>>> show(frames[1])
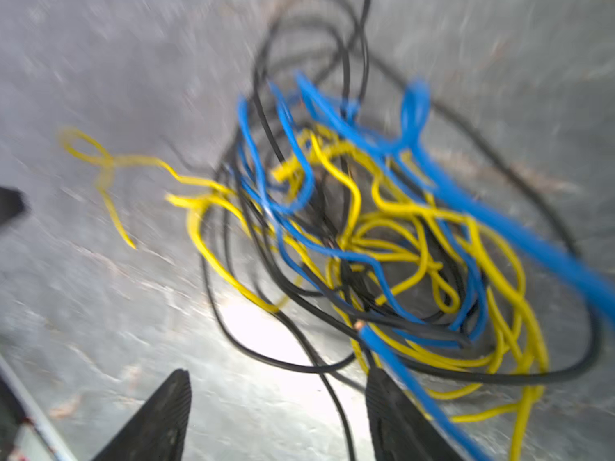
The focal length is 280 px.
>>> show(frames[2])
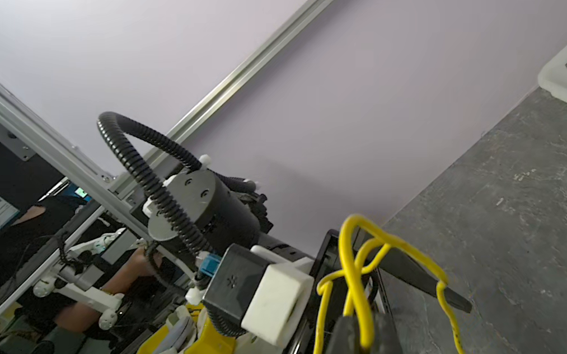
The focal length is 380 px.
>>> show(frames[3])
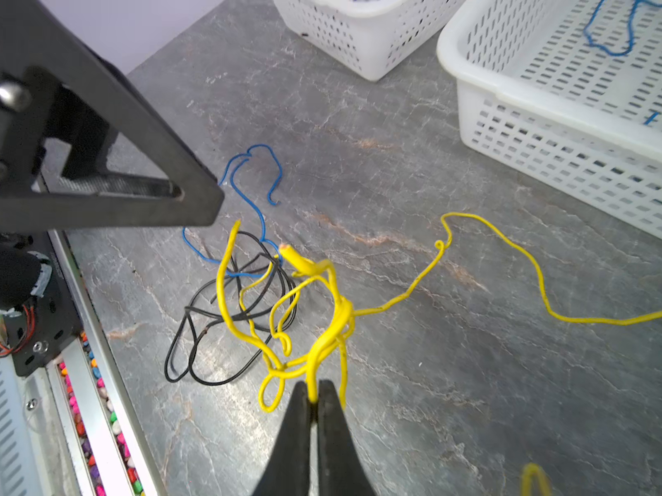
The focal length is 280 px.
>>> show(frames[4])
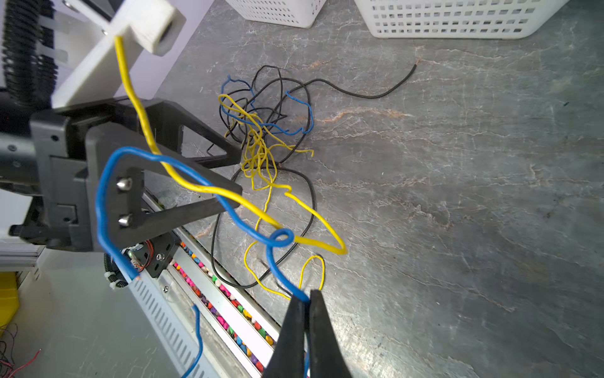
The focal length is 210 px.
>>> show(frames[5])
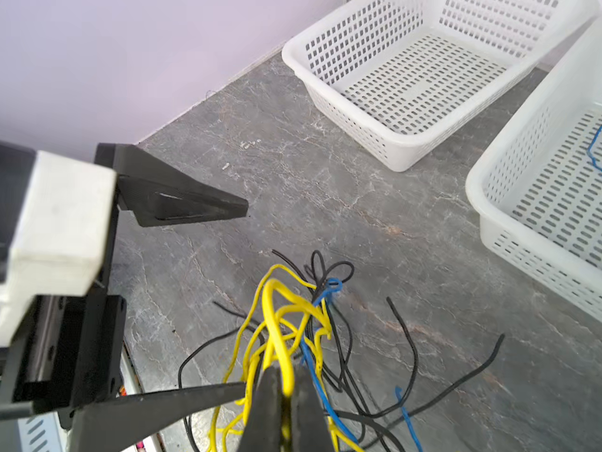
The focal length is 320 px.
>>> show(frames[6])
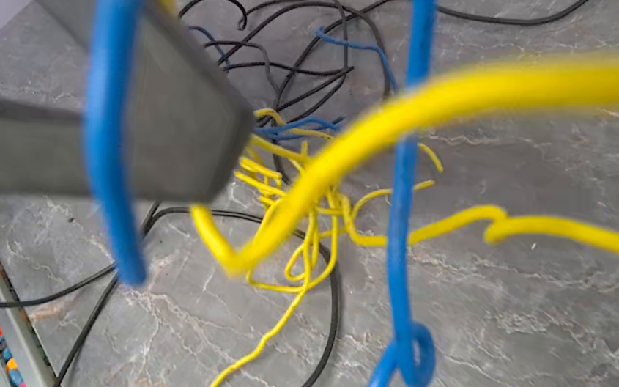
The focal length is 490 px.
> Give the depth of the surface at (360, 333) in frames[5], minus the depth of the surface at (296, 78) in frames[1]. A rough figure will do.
193 millimeters.
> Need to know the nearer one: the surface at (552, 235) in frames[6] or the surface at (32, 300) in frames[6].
The surface at (552, 235) in frames[6].
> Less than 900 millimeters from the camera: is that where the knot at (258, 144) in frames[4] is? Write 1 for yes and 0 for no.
1
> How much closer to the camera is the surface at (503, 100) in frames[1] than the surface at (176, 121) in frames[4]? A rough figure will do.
57 millimeters.
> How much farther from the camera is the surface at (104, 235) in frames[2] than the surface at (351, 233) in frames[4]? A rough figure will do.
643 millimeters.
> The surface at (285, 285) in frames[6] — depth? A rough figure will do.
Approximately 270 millimeters.
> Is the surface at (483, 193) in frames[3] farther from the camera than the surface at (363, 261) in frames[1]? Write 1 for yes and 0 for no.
1
